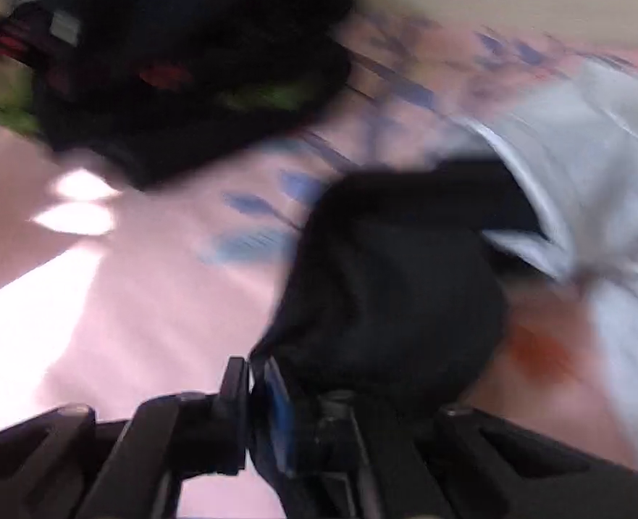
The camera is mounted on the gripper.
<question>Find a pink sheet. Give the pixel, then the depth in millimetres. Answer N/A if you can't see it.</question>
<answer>(33, 288), 249 millimeters</answer>
